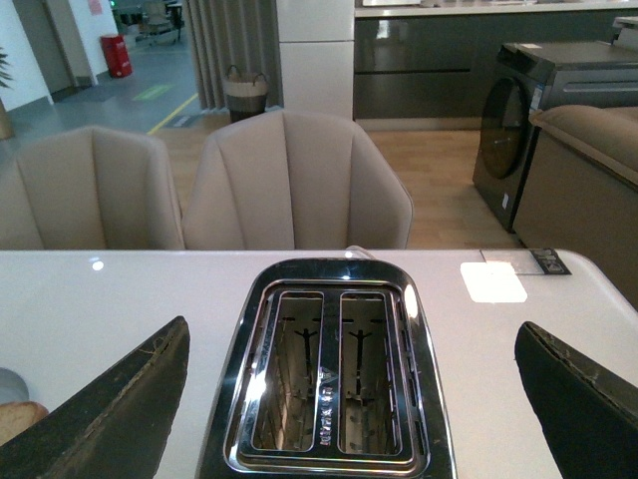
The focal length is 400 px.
- Does the surface at <144, 234> or the surface at <373, 278> sit farther from the camera?
= surface at <144, 234>
- How far away from the viewer does the surface at <283, 285> sit? Measure in cm. Roughly is fine.
= 35
- Work out how far the surface at <401, 417> is from the camera's viewpoint. Measure in cm. Roughly is fine.
= 24
- Given 90 cm, is the surface at <276, 278> nearer the camera than that? Yes or no?
= yes
